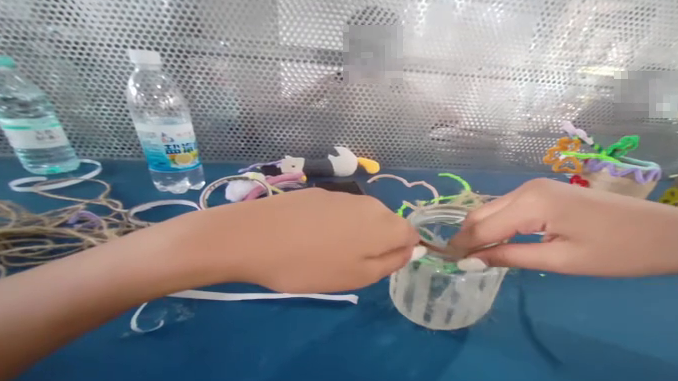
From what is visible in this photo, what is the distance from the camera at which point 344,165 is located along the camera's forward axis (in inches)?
22.91

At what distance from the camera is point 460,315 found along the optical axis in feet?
0.713

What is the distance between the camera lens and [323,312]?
26.8 centimetres

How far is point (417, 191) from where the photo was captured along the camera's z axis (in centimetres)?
53.8

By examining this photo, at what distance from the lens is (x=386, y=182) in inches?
22.80

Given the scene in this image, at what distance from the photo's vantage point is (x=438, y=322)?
0.731ft

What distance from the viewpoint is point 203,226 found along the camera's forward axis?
13.3cm

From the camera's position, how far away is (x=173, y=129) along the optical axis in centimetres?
44.1

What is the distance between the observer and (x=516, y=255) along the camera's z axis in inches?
6.29
